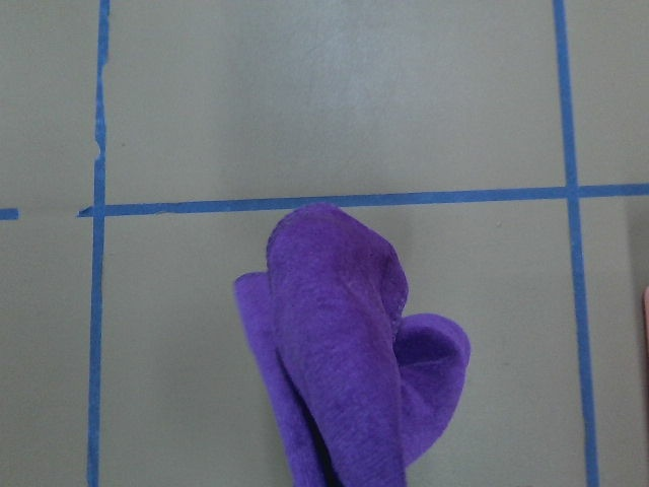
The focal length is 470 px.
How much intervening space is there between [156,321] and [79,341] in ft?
0.222

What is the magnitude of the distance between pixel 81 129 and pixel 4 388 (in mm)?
231

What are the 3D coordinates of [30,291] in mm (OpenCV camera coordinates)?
(-253, 43, 401)

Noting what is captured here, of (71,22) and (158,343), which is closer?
(158,343)

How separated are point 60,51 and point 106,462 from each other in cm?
36.0

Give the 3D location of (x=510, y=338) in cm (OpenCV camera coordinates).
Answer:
(15.2, 7.9, 38.5)

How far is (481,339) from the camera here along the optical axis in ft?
1.266

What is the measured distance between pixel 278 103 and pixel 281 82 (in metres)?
0.019

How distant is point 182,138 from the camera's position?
0.410 metres

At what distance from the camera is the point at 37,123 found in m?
0.415

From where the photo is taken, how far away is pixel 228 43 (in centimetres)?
41.7

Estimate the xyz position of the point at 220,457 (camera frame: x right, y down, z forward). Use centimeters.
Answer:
(-8.6, 17.6, 38.4)

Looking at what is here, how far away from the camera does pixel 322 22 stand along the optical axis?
416 millimetres

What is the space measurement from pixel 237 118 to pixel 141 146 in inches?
3.46

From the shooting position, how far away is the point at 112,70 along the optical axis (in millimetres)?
418

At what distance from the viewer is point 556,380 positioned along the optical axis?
381 mm

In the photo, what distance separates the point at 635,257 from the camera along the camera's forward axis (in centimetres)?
38.8

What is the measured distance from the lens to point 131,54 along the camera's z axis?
419 mm

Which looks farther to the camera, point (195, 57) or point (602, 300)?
point (195, 57)

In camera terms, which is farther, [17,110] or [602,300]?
[17,110]

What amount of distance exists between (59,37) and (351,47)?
264 mm
